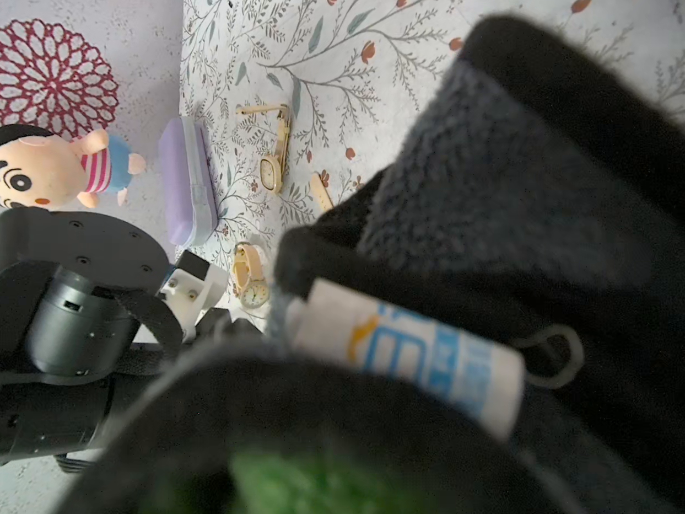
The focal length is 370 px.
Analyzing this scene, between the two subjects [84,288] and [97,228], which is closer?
[84,288]

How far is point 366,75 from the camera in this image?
0.937ft

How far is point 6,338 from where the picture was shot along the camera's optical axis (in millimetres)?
171

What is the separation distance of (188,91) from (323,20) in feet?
1.114

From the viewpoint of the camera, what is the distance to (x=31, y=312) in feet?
0.572

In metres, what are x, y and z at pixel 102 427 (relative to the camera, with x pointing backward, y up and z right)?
(-0.197, -0.081, -0.124)

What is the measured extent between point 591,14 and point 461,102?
176 millimetres

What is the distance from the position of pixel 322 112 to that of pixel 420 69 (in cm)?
10.8

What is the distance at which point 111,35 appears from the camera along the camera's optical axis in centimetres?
58.4

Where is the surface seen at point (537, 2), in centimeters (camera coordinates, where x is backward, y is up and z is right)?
(-19.0, 12.8, 10.5)

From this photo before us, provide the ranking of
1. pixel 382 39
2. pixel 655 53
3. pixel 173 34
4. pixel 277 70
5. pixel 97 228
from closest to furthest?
pixel 655 53
pixel 97 228
pixel 382 39
pixel 277 70
pixel 173 34

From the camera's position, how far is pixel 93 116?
1.929 ft

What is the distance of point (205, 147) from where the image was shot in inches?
20.74

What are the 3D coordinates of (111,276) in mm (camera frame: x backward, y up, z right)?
(-185, -8, -114)

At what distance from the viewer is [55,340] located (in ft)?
0.580

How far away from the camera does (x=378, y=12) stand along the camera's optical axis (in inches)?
10.77

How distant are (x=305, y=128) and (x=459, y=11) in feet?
0.555

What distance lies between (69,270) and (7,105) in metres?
0.535

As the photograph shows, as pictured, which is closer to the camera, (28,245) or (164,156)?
(28,245)

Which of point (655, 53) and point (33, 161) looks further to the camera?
point (33, 161)

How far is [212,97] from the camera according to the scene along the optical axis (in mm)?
504

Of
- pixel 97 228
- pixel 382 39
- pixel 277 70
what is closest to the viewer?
pixel 97 228

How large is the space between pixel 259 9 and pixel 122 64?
34.0 centimetres
